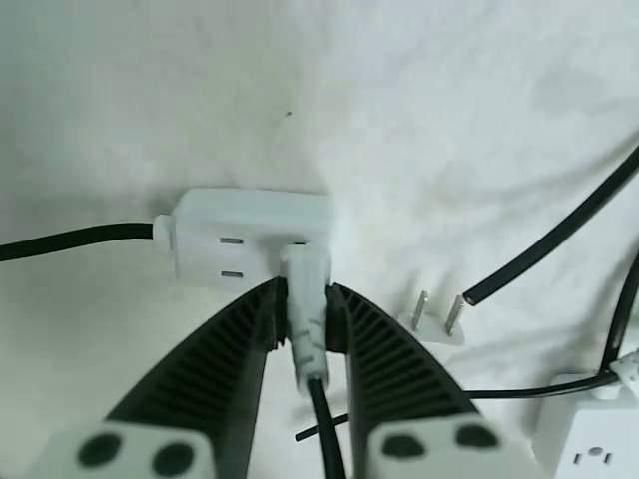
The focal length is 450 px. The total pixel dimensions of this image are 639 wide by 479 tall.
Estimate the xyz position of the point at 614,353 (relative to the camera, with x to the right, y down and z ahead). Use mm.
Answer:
(107, 43, 168)

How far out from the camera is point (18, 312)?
0.180 metres

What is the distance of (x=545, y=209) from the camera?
148mm

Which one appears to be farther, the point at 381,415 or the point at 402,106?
the point at 402,106

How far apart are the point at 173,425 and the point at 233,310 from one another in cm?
3.7

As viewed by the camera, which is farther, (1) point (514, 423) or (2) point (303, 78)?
(1) point (514, 423)

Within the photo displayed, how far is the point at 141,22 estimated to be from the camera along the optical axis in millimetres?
126

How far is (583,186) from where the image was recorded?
14.4 cm

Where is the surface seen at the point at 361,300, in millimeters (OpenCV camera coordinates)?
(9, 16, 121)

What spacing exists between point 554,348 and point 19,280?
0.686ft

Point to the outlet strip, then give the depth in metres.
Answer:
[235,235], 0.142 metres

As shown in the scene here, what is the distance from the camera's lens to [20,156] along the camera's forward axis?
147mm

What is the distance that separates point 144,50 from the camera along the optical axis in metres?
0.130

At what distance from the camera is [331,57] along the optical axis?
12.8 cm

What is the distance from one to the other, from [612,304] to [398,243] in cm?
8.4

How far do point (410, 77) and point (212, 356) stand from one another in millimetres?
93

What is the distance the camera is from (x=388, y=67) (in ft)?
0.422

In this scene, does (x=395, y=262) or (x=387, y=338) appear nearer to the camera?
(x=387, y=338)
